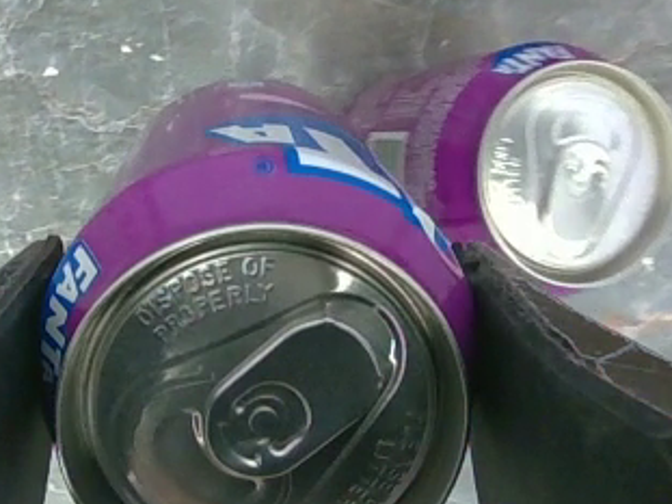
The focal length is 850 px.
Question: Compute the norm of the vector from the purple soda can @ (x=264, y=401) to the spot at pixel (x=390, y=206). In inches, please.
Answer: 1.2 inches

